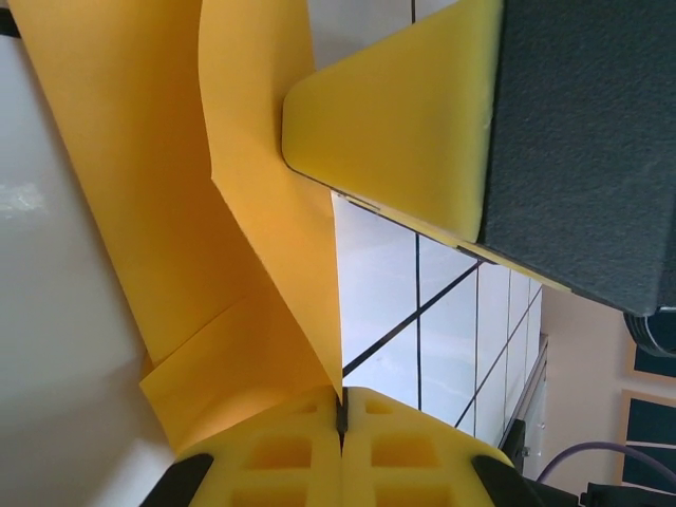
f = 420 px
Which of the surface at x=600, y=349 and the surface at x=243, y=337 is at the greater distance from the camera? The surface at x=600, y=349.
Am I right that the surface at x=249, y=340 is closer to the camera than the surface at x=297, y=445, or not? Nope.
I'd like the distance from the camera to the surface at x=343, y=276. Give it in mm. 149 millimetres.
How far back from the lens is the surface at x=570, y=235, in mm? 63 millimetres.
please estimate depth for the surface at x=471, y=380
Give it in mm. 299 millimetres.
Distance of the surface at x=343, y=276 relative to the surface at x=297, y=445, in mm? 83 millimetres.
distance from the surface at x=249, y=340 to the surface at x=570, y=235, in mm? 77 millimetres.
